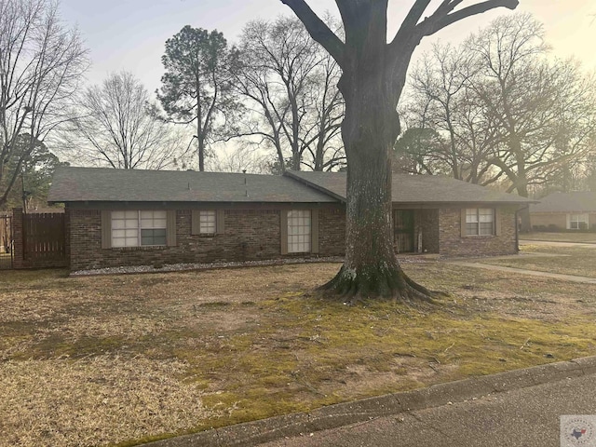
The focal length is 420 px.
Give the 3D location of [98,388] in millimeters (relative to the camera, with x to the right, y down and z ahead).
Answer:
(-1904, 1575, 4027)

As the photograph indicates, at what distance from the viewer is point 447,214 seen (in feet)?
58.7

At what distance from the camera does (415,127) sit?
110ft

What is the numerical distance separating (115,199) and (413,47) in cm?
966

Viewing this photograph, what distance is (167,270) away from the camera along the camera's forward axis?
1342cm

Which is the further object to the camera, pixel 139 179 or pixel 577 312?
pixel 139 179

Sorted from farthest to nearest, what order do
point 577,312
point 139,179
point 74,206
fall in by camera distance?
point 139,179, point 74,206, point 577,312

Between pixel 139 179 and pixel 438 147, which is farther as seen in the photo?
pixel 438 147

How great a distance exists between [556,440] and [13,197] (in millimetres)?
36471

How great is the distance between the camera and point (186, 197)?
1441 cm

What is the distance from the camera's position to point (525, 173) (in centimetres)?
3281

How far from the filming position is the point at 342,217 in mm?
17031

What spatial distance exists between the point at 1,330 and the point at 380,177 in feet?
22.6

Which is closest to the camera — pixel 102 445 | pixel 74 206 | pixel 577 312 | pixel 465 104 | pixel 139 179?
pixel 102 445

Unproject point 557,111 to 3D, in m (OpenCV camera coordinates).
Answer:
(17.28, -7.48, 28.16)

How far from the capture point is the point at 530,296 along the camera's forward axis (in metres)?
8.95

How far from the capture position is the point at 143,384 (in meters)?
4.13

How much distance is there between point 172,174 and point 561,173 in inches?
1179

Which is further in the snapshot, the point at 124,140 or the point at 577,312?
the point at 124,140

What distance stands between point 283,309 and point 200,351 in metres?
2.59

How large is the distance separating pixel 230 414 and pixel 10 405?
1920mm

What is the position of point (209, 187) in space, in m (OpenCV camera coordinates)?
(-3.42, -1.38, 16.25)

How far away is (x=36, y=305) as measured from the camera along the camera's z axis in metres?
8.13
